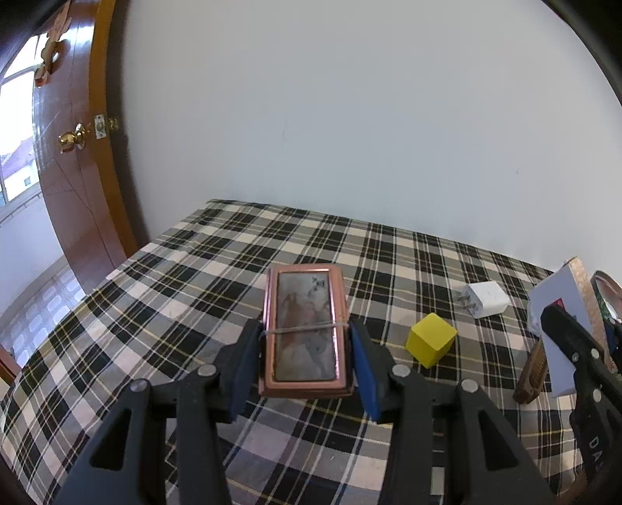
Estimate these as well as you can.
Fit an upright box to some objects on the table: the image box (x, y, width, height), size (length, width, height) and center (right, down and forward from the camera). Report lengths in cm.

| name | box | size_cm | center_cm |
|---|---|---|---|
| yellow cube | [405, 313, 53, 56] | [3.2, 2.9, 2.7] | [9.2, 7.0, 15.9] |

